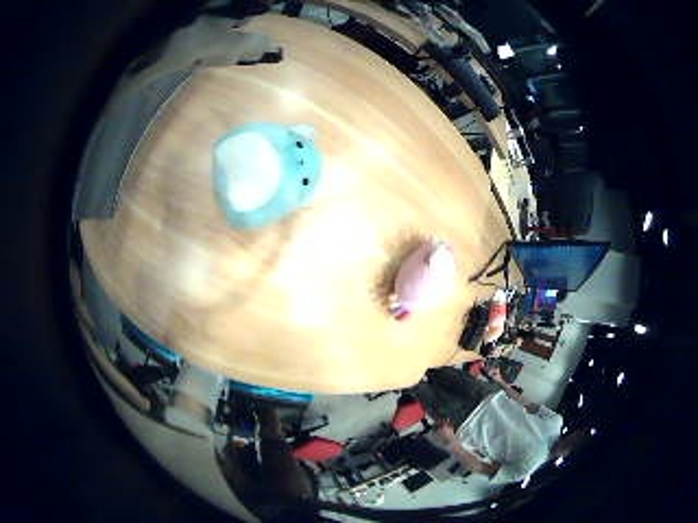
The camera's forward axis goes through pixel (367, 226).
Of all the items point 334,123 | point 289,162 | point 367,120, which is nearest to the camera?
point 289,162

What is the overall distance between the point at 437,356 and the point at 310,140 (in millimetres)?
692

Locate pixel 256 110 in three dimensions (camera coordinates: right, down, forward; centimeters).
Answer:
(-16.5, -20.0, 17.5)

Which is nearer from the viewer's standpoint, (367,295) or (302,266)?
(302,266)

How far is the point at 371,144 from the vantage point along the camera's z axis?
266mm

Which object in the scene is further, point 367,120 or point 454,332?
point 454,332

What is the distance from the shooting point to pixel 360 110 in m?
0.25

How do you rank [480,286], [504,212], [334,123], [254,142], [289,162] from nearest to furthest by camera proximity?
[254,142], [289,162], [334,123], [480,286], [504,212]

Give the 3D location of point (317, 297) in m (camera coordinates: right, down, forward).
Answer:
(-0.074, 0.087, 0.245)

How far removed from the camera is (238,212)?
0.426ft

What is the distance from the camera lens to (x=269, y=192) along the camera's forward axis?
138 millimetres

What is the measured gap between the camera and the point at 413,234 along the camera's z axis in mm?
323

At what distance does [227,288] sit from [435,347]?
51.6cm

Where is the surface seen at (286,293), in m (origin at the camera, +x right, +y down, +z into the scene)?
(-0.115, 0.076, 0.223)

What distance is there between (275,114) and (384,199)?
0.23 metres

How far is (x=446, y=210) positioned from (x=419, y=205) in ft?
0.30

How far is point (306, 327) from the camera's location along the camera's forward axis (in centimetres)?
23.9

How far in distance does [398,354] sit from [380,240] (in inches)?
10.81

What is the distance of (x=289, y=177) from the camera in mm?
146

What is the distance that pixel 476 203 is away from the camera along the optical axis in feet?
1.43

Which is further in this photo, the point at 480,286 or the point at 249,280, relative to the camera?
the point at 480,286

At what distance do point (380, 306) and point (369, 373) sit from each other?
0.570 ft

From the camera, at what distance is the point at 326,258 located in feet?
0.81
